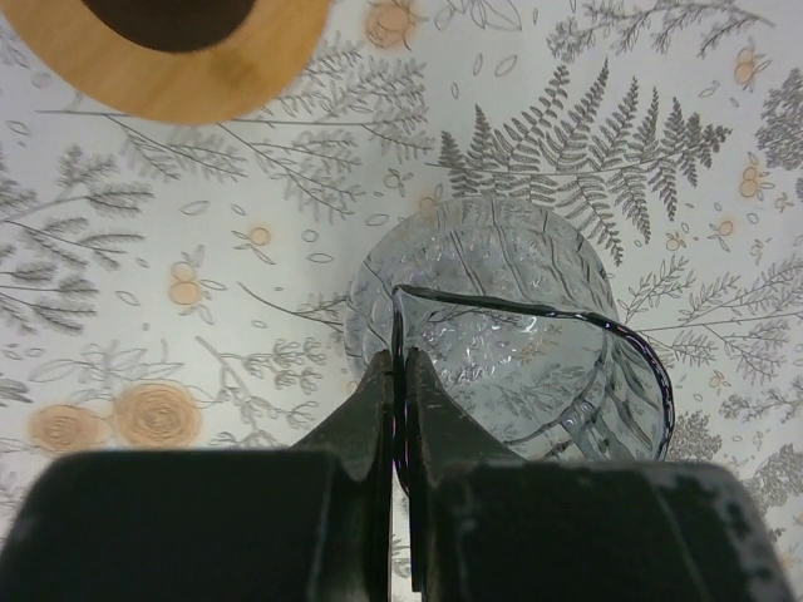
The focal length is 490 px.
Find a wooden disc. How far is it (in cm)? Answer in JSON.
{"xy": [213, 80], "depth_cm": 19.0}
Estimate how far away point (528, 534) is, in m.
0.03
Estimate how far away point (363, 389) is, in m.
0.11
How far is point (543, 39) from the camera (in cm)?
22.2
